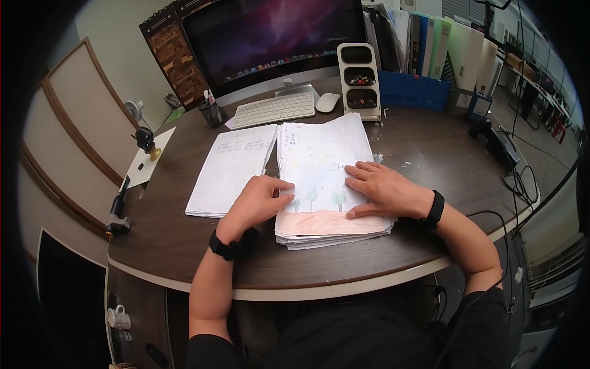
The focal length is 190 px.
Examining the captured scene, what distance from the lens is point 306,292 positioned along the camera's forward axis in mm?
302

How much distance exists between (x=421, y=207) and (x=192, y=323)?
45.4 centimetres

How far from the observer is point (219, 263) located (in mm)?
258

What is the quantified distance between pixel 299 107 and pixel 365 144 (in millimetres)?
271

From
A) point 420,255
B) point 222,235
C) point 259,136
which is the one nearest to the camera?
point 222,235

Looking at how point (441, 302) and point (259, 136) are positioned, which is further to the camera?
point (259, 136)

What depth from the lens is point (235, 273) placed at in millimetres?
328

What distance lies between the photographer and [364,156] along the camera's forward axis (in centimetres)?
39.1

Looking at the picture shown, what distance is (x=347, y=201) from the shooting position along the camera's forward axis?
0.356m

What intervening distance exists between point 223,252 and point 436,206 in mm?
341

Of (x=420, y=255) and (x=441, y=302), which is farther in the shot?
(x=441, y=302)

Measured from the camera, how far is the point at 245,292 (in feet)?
1.020

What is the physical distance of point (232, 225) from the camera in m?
0.263

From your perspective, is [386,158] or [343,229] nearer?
[343,229]

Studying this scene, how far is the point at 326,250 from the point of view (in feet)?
1.079

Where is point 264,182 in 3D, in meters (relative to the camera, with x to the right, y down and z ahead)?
(-0.063, -0.012, 0.300)

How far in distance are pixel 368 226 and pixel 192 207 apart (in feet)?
1.347

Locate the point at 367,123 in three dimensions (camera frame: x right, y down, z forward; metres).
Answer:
(0.180, -0.188, 0.492)

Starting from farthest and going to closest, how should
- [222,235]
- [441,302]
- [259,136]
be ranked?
[259,136] > [441,302] > [222,235]

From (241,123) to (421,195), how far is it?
21.69 inches

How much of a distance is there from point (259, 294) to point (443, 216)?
347 millimetres

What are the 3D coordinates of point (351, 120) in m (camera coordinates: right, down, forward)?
(0.118, -0.173, 0.436)

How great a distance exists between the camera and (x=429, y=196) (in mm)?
253
